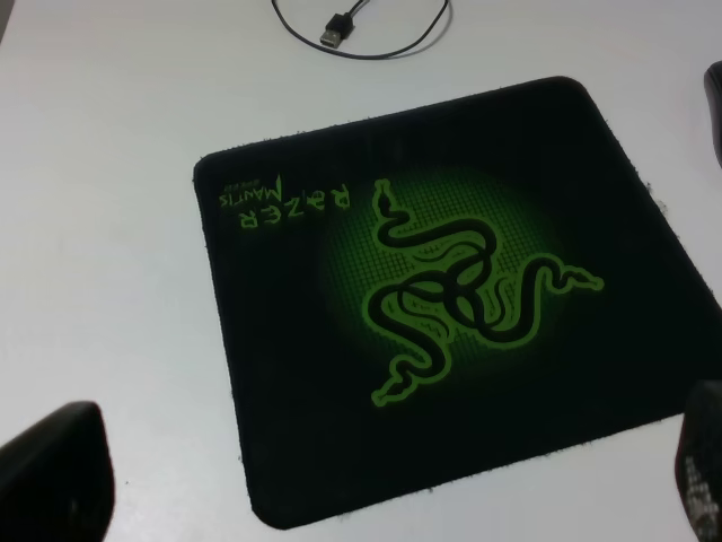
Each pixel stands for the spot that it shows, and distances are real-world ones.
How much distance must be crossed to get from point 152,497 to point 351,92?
417 mm

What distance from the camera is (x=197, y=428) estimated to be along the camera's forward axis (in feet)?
1.200

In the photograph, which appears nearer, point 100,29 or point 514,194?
point 514,194

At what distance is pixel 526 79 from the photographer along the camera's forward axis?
49.2cm

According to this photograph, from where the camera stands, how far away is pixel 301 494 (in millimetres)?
345

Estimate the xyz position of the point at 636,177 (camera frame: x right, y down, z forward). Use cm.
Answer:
(17.4, -6.3, 44.4)

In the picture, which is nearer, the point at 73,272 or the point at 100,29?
the point at 73,272

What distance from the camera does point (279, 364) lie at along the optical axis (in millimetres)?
381

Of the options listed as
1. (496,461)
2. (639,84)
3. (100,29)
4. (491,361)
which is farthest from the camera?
(100,29)

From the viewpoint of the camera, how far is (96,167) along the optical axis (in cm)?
46.0

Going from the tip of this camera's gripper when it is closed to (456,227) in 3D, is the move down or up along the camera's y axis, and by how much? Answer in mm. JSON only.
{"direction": "up", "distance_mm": 60}

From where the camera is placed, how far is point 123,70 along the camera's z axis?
0.506 metres

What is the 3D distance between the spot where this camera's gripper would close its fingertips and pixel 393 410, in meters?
0.244

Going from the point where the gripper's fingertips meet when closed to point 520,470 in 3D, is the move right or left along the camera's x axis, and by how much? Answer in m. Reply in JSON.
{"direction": "right", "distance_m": 0.074}

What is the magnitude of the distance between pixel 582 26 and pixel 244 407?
376 millimetres

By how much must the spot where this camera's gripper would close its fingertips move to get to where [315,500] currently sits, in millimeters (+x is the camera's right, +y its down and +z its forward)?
(-29, 82, 219)

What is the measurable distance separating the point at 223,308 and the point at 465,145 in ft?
0.636

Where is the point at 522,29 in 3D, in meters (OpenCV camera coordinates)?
(0.117, -0.185, 0.520)

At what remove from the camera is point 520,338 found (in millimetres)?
385

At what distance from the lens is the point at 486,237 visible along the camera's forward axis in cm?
42.0

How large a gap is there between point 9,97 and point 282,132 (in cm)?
20.2

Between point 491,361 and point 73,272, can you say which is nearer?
point 491,361

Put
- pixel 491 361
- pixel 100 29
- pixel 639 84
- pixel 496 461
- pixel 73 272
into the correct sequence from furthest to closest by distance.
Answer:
1. pixel 100 29
2. pixel 639 84
3. pixel 73 272
4. pixel 491 361
5. pixel 496 461

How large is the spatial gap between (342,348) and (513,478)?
0.372 ft

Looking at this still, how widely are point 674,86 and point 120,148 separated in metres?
0.387

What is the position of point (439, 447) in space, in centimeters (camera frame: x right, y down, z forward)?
(3.7, 8.9, 35.4)

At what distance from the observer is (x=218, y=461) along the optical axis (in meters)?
0.356
